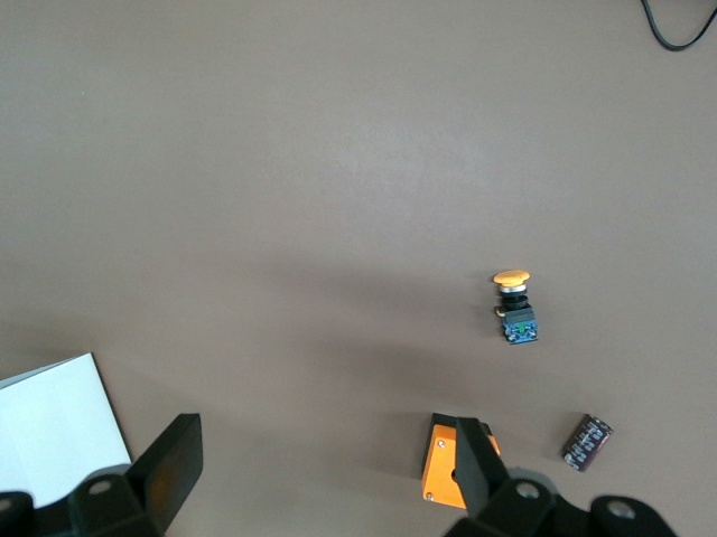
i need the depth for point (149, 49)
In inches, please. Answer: 20.3 in
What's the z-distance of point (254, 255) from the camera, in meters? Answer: 0.533 m
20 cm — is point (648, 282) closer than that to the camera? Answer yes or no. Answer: no
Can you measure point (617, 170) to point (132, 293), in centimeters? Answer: 60.2 cm
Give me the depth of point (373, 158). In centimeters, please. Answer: 50.4 cm
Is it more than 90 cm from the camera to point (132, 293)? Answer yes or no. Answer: no
